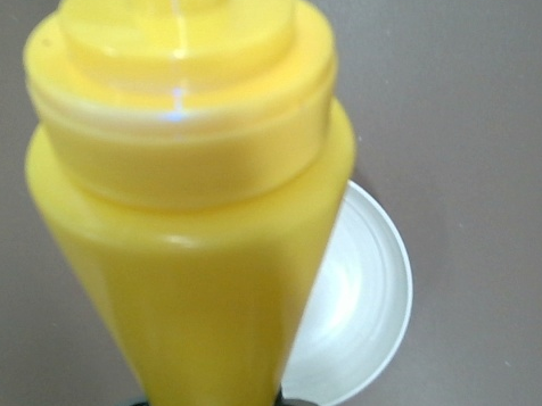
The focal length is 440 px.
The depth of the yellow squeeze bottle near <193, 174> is 0.071 m.
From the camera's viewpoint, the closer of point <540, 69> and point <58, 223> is point <58, 223>.
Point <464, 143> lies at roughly 0.312 m from the camera.
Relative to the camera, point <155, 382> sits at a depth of 0.090 m.
